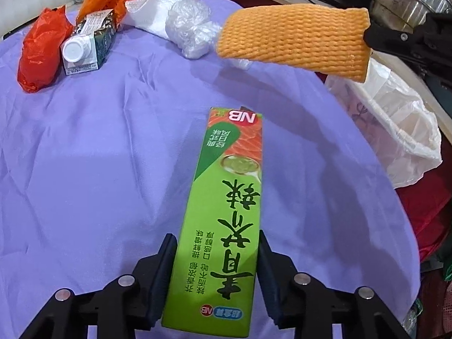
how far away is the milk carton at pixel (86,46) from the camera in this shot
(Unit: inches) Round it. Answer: 7 inches
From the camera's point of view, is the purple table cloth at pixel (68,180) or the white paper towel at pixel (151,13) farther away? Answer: The white paper towel
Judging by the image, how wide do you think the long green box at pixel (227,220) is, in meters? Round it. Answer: 0.04 meters
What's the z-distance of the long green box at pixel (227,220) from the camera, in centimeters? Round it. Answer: 11 centimeters
